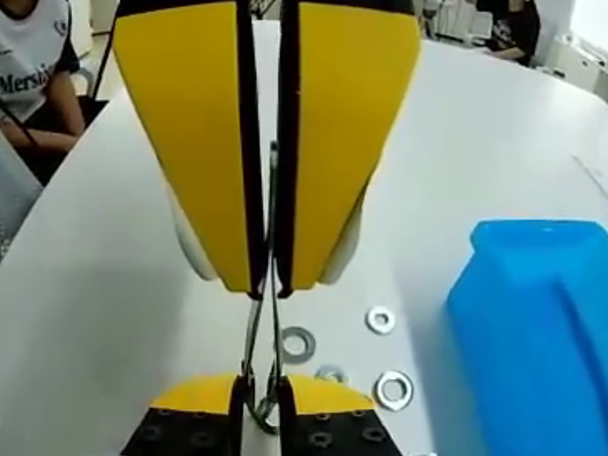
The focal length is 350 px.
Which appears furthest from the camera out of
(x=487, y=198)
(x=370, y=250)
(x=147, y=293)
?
(x=487, y=198)

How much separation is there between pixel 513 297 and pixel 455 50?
720 mm

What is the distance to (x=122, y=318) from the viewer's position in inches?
6.10

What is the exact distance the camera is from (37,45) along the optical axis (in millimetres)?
515

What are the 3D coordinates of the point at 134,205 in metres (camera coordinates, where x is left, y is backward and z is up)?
(0.111, -0.213, 0.014)

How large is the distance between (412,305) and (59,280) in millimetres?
197

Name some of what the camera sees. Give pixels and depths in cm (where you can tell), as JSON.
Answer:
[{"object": "blue container", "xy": [572, 375]}, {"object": "washers", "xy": [297, 343], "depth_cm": 16.0}, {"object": "thin tweezers", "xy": [254, 327]}]

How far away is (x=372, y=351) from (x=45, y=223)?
8.52 inches

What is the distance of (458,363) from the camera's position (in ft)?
0.520

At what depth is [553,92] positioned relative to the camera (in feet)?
1.950

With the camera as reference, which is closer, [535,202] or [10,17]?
[535,202]

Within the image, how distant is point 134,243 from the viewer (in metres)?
0.191

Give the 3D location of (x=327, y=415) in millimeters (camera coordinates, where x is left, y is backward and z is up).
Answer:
(-7, -81, -48)

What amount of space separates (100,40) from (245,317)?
407.9cm

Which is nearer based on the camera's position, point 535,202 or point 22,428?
point 22,428

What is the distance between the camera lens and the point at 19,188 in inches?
7.75

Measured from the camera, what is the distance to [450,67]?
53.4 cm

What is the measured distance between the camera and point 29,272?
162 mm
